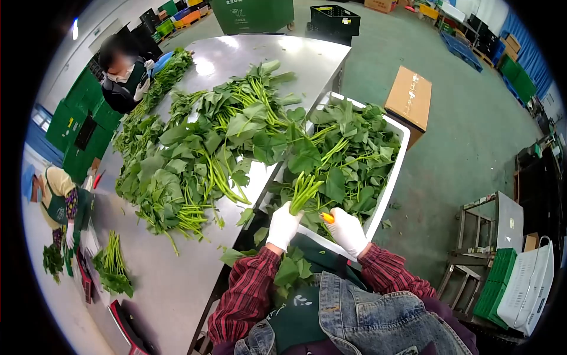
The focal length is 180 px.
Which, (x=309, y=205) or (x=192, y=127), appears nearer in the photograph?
(x=192, y=127)

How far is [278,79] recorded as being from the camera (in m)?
0.613

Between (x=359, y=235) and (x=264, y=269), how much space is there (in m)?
0.224

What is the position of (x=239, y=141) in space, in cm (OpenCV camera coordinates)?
(-17.2, -13.1, 49.0)

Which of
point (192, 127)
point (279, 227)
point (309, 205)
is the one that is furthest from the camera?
point (309, 205)

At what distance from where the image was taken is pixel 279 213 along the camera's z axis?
42.3cm

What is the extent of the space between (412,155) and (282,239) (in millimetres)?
1291

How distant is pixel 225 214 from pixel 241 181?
105mm

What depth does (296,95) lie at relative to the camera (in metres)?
0.593

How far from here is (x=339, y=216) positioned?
1.334 feet

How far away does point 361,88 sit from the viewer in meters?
1.432

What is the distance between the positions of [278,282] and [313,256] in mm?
152

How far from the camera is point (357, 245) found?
0.371 metres

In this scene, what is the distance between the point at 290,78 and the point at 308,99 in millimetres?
137

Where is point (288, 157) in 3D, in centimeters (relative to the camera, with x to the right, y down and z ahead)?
(-3.7, -10.1, 60.8)

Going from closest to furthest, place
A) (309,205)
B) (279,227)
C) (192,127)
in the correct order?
(279,227), (192,127), (309,205)

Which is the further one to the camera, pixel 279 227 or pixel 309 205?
pixel 309 205

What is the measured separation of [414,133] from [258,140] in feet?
2.954

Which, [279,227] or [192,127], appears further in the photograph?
[192,127]

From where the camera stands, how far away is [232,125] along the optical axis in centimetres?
45.0

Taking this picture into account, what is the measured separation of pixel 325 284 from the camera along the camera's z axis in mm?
265

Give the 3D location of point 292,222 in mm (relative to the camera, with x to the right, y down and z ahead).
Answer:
(-17, 82, 415)

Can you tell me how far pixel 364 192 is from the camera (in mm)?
637
